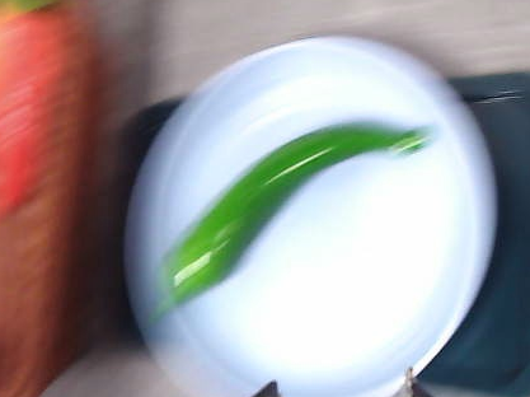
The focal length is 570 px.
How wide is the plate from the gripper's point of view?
0.234 m
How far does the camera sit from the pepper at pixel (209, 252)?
0.314 m
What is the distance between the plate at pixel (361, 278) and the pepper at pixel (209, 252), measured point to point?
0.085 m
